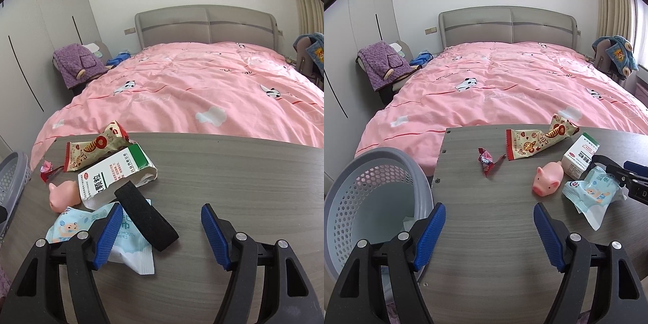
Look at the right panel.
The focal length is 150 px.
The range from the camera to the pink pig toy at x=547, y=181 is 17 cm.
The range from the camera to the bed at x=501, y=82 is 56 cm.
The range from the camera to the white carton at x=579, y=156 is 19 cm.
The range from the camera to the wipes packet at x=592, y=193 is 15 cm.
